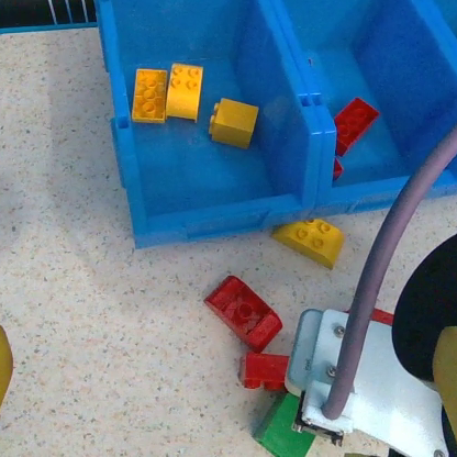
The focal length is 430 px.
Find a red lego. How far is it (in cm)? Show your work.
Location: (240, 308)
Edges: (219, 287), (271, 338)
Span in the image = √((271 - 219)² + (338 - 287)²) = 73 px
True span ≈ 5.8 cm
Depth = focal length × true span / span in the image = 430 × 5.8 / 73 = 34.2 cm
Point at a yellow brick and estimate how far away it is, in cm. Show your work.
Location: (186, 77)
Edges: (180, 117), (187, 64)
Span in the image = √((187 - 180)² + (117 - 64)²) = 53 px
True span ≈ 5.6 cm
Depth = focal length × true span / span in the image = 430 × 5.6 / 53 = 45.4 cm
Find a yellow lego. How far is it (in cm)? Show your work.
Location: (318, 240)
Edges: (287, 224), (340, 251)
Span in the image = √((340 - 287)² + (251 - 224)²) = 59 px
True span ≈ 5.4 cm
Depth = focal length × true span / span in the image = 430 × 5.4 / 59 = 39.4 cm
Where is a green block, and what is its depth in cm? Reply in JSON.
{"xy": [276, 435], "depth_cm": 29.9}
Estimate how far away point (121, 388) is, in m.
0.33
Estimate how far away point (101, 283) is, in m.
0.37
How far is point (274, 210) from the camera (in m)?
0.35
